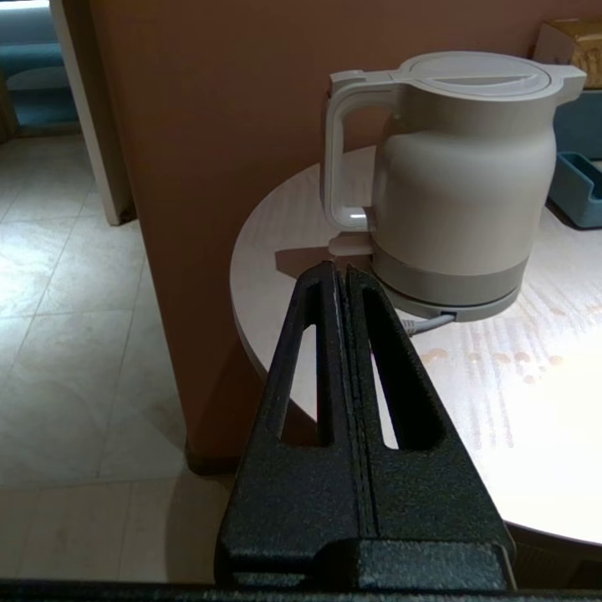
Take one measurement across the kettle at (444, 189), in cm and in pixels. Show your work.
Actual span ≈ 17.6 cm
Endpoints: (321, 169), (543, 205)
Span in pixels = √((543 - 321)² + (205 - 169)²) = 225 px
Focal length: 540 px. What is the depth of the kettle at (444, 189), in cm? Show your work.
Depth = focal length · actual span / span in pixels = 540 · 17.6 / 225 = 42.2 cm
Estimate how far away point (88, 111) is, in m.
1.736
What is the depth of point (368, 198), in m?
0.614
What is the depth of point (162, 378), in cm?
135.5
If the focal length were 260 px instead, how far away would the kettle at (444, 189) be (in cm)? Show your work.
Depth = focal length · actual span / span in pixels = 260 · 17.6 / 225 = 20.3 cm
